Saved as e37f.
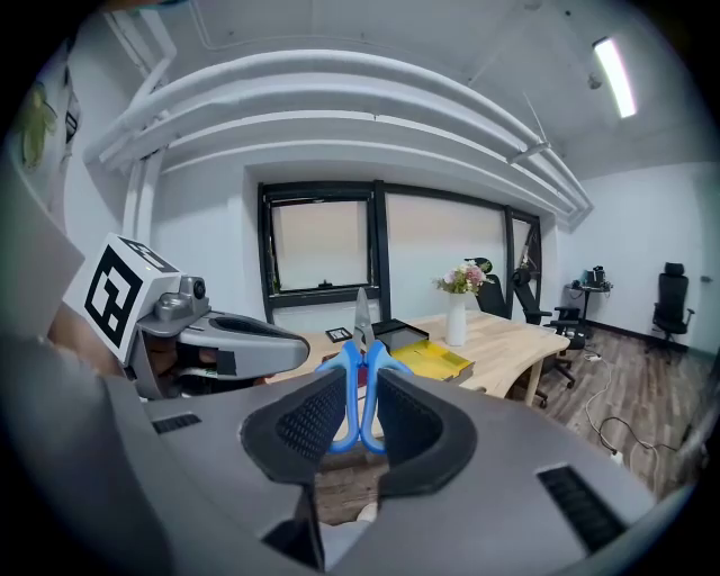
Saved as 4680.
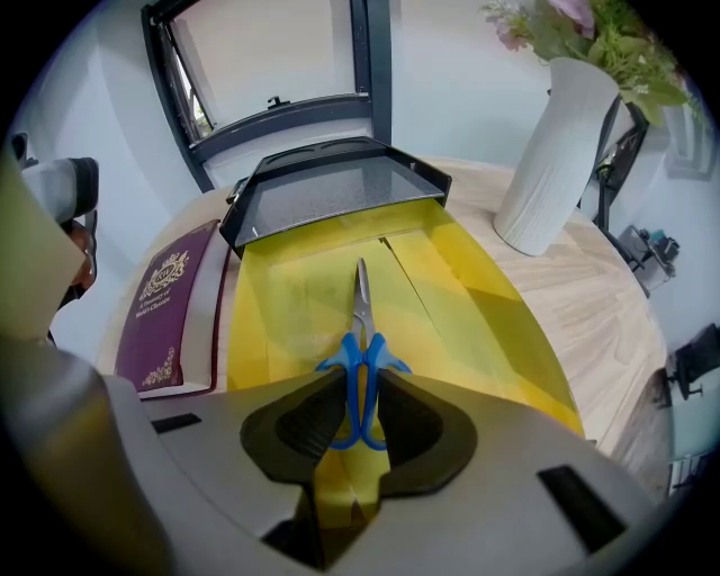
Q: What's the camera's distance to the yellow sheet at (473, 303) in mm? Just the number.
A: 139
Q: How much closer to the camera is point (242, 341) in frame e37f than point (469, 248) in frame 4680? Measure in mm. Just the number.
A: 26
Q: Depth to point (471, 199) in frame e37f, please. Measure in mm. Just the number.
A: 1521
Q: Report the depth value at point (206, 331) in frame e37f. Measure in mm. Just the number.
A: 100
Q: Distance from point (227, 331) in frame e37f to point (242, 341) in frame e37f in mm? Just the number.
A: 19
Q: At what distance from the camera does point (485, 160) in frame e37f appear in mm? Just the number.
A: 1099
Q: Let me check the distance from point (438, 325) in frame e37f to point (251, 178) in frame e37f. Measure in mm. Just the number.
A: 1549
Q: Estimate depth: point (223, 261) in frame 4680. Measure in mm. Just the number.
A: 195
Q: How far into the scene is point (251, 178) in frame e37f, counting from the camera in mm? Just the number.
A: 921
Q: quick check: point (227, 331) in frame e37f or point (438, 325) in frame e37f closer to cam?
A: point (227, 331) in frame e37f
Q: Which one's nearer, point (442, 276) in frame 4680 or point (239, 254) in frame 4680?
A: point (239, 254) in frame 4680
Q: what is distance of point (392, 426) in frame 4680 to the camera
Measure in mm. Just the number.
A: 79
